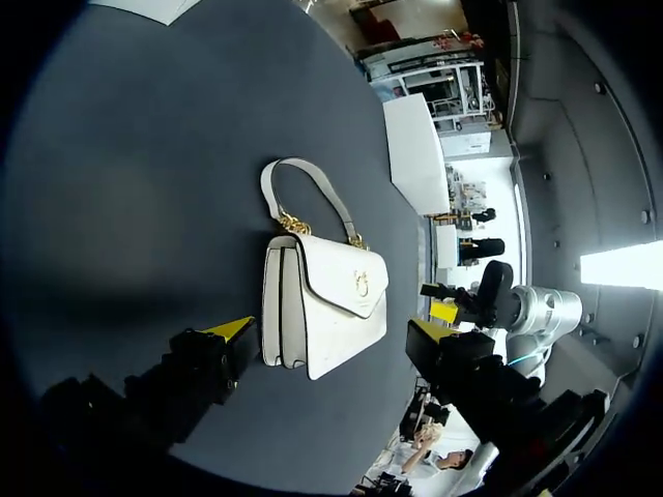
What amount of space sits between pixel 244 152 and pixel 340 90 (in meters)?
0.32

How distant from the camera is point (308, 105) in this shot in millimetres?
285

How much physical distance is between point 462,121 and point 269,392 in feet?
16.62

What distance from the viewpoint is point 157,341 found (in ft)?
0.38

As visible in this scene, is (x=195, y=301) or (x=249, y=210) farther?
(x=249, y=210)

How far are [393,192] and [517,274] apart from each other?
5.27 m

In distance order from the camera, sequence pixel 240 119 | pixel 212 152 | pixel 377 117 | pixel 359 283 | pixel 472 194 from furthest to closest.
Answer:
pixel 472 194 → pixel 377 117 → pixel 359 283 → pixel 240 119 → pixel 212 152

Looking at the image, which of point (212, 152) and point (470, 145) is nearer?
point (212, 152)

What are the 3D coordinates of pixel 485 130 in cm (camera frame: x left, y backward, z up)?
(-319.7, -323.3, 240.6)

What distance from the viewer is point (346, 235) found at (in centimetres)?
36.0

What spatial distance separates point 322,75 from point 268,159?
25.8 centimetres

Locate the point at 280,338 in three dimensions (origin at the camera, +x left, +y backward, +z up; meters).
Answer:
(0.049, -0.193, -0.087)

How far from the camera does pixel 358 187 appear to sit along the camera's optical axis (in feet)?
1.34

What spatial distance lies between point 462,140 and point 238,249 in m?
5.05

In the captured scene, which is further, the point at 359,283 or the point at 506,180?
the point at 506,180

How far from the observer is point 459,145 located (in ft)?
12.60

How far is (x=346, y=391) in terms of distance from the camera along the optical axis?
1.116 feet

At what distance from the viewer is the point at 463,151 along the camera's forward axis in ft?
13.22

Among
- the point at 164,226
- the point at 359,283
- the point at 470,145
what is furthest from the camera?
the point at 470,145

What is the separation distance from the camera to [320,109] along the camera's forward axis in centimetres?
31.3

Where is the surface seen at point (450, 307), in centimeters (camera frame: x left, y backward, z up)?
(-18.4, -29.5, -9.3)

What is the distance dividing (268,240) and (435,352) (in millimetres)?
189

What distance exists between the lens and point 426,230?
1.11m
